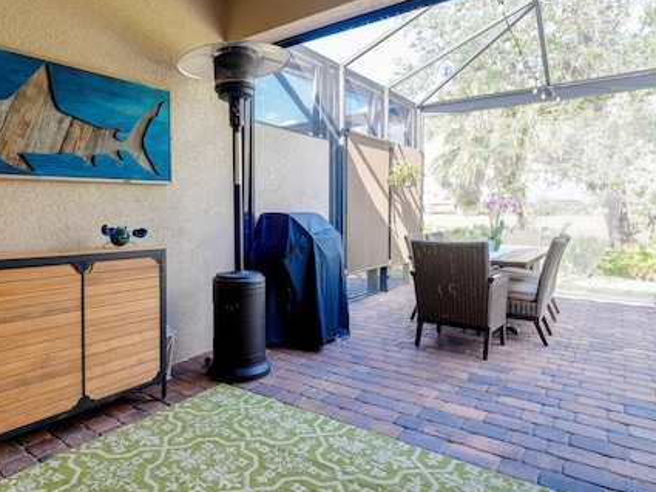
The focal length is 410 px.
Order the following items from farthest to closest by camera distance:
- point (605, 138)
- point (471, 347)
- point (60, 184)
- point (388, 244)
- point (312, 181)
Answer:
point (605, 138) > point (388, 244) > point (312, 181) > point (471, 347) > point (60, 184)

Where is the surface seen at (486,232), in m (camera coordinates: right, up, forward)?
(1.93, 0.19, 5.51)

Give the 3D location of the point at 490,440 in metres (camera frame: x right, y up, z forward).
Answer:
(0.79, -0.98, 2.30)

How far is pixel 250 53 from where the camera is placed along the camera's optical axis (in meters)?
2.56

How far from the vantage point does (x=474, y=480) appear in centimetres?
193

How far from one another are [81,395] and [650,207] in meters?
8.10

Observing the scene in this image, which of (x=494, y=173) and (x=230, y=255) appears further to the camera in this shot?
(x=494, y=173)

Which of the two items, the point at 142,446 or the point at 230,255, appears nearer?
the point at 142,446

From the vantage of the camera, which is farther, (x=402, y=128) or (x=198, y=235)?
(x=402, y=128)

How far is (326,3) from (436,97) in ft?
13.8

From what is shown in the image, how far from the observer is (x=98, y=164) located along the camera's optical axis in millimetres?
2415

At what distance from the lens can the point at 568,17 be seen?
21.6 feet

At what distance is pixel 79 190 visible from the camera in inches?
93.4

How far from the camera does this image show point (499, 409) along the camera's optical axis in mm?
2667

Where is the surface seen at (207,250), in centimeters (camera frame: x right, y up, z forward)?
(-103, -4, 334)

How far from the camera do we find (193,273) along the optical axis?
322 cm

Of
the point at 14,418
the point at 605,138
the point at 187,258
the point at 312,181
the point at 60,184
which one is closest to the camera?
the point at 14,418

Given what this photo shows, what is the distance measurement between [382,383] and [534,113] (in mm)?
6622

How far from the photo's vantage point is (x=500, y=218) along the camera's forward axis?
7324 millimetres

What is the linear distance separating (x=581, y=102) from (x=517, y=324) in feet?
15.3

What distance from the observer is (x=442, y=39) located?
5.35 m

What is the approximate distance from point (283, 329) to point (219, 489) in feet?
6.60

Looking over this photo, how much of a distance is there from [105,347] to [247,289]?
98 centimetres
